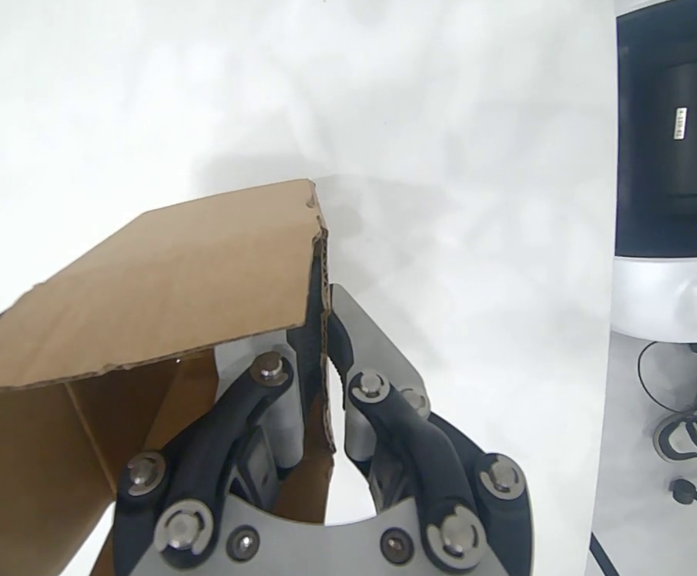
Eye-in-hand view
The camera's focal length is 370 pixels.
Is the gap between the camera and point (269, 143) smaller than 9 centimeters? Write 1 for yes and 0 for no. 0
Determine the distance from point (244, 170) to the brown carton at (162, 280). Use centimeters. ~11.7 centimeters
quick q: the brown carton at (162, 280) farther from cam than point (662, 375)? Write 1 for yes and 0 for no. 0
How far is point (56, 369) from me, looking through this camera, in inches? Maybe 2.6 inches.
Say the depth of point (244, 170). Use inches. About 7.4 inches from the camera.
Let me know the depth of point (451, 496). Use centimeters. Approximately 6.6 centimeters.
